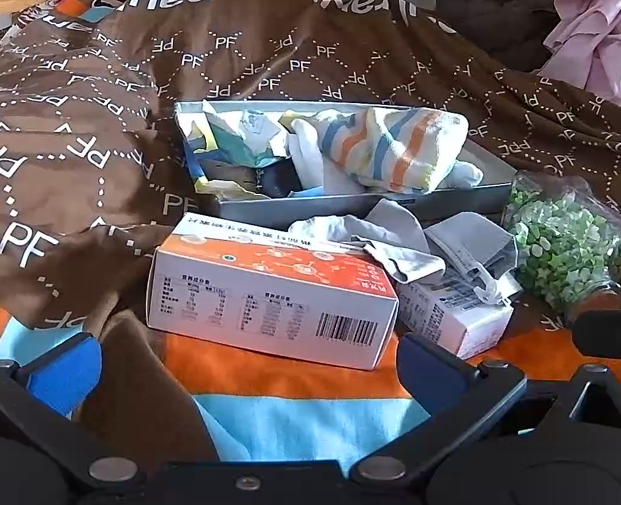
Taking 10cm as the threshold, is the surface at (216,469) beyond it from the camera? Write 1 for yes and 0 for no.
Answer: 0
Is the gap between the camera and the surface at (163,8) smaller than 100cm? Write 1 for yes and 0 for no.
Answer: 1
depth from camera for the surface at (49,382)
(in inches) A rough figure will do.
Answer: 4
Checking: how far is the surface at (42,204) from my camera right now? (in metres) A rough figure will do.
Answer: 0.26
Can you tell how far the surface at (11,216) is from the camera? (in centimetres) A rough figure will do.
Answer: 24
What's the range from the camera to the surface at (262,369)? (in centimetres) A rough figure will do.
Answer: 22
